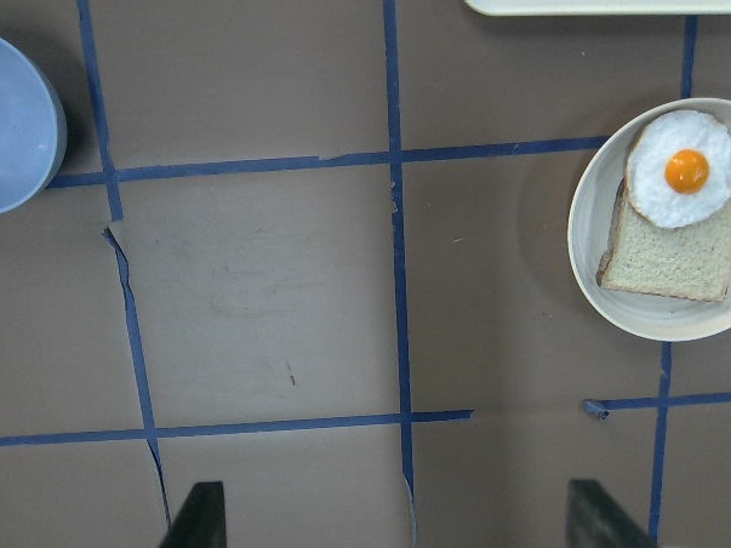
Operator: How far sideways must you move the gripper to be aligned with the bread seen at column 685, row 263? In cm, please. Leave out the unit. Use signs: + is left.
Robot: -27
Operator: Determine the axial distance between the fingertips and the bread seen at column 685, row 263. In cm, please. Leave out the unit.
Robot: 32
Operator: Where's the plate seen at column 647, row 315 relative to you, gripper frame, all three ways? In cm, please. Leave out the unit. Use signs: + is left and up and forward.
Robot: -25, 0, 33
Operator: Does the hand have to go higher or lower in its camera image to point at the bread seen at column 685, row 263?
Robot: up
